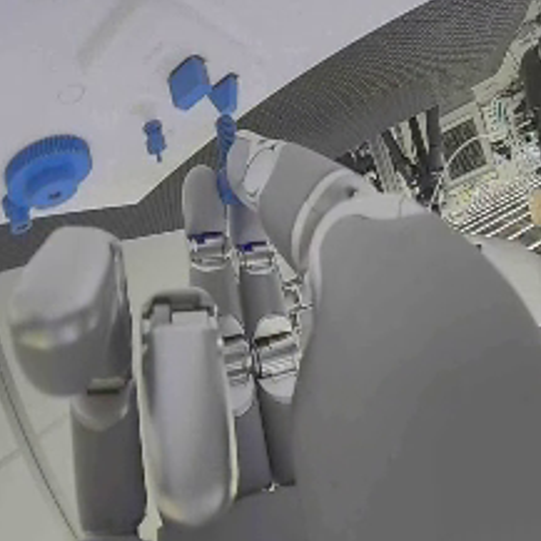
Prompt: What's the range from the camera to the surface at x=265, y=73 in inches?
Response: 9.7 inches.

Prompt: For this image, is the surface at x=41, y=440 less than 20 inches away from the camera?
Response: No.

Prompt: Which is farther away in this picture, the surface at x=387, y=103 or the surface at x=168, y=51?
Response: The surface at x=387, y=103.

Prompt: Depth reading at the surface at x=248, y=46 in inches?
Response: 7.9 inches.

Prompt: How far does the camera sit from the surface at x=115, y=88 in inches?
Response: 7.1 inches.

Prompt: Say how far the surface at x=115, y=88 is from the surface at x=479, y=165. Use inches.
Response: 93.8 inches.

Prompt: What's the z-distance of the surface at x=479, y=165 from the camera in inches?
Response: 77.2 inches.

